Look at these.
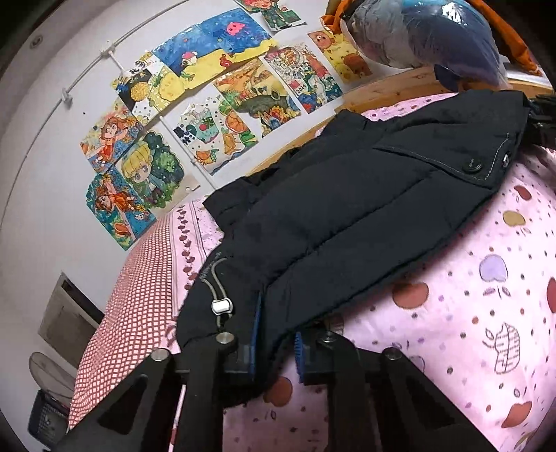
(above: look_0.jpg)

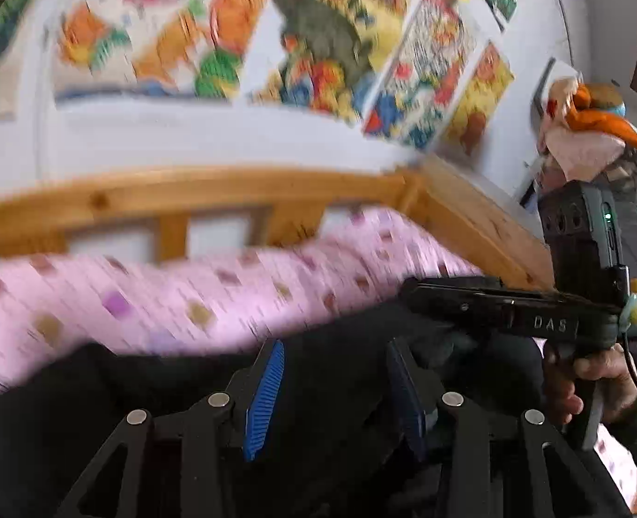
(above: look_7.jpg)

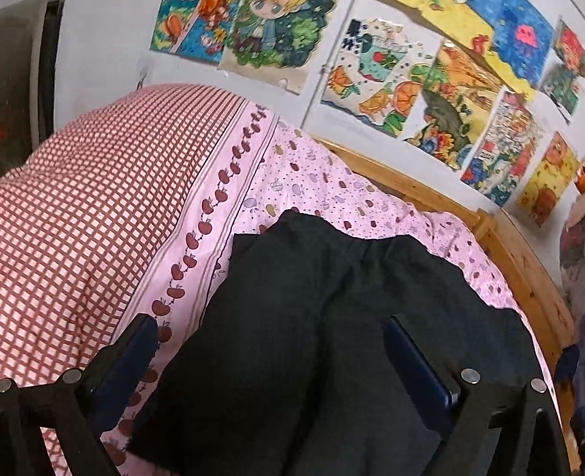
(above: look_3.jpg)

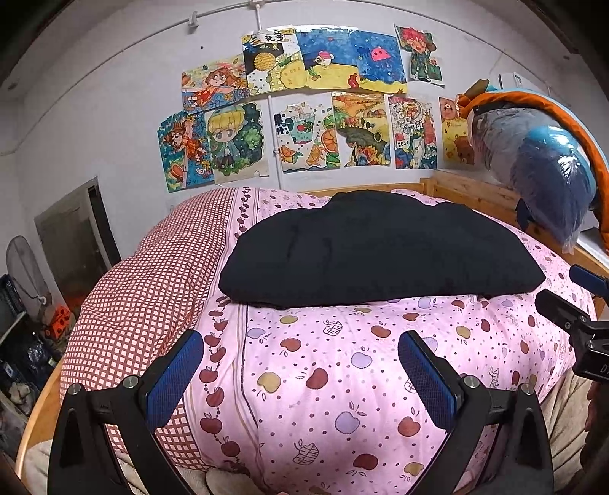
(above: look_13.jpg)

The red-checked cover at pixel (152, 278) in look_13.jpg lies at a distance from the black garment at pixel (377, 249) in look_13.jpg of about 33.0 cm.
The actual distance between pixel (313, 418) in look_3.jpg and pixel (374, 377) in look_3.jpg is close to 4.8 cm.
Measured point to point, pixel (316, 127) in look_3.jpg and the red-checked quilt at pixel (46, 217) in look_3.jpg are 73.6 cm apart.
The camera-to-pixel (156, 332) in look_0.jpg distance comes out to 24.7 cm.
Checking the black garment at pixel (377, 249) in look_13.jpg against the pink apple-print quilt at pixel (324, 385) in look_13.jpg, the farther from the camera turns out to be the black garment.
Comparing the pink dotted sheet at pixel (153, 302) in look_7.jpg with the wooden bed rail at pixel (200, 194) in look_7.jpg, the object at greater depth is the wooden bed rail.
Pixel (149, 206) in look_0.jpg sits 83.4 cm from the camera.
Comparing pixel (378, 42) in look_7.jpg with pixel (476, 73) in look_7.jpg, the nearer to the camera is pixel (378, 42) in look_7.jpg.
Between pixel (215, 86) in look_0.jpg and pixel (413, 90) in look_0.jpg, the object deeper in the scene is pixel (215, 86) in look_0.jpg.
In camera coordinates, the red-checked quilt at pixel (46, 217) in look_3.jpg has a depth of 17.5 cm.
